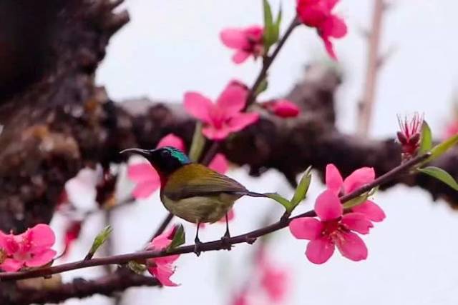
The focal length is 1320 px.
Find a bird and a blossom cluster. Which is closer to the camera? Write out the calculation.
Bird: pixel (194, 188), depth ≈ 81.0 cm
Blossom cluster: pixel (338, 220), depth ≈ 72.2 cm
Depths: 72.2 < 81.0
Closer to the camera: blossom cluster
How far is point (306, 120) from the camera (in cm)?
109.3
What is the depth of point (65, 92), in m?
0.995
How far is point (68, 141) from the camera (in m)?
0.977
